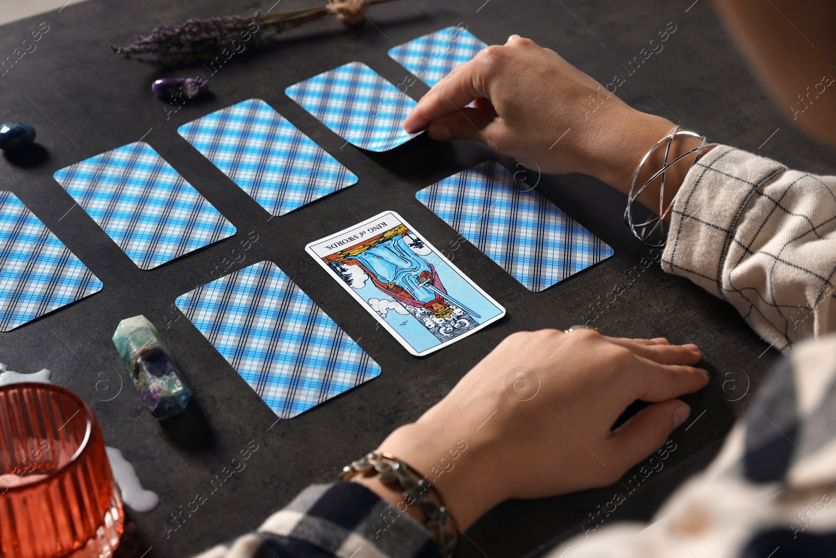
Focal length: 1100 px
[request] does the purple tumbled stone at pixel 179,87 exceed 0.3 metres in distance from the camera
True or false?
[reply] True.
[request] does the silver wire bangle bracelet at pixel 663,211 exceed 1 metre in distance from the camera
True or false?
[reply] False.
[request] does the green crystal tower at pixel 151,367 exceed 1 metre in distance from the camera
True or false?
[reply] False.
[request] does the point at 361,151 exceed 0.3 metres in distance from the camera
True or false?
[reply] True.
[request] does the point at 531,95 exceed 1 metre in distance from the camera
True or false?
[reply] False.
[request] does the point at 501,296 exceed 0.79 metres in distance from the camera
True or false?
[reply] False.
